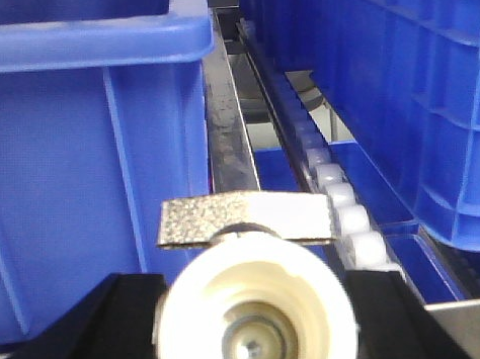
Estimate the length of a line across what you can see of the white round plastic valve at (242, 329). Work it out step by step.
Physical size ≈ 3.4 cm
Edges: (157, 329), (356, 329)
Size in pixels = 356 - 157 = 199 px
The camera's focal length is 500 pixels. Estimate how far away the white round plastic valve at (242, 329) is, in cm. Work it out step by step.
Depth = focal length * physical size / size in pixels = 500 * 3.4 / 199 = 8.5 cm
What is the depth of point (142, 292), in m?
0.098
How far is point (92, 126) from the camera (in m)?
0.228
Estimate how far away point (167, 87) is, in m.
0.223
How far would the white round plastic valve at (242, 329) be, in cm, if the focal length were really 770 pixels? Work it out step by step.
Depth = focal length * physical size / size in pixels = 770 * 3.4 / 199 = 13.2 cm
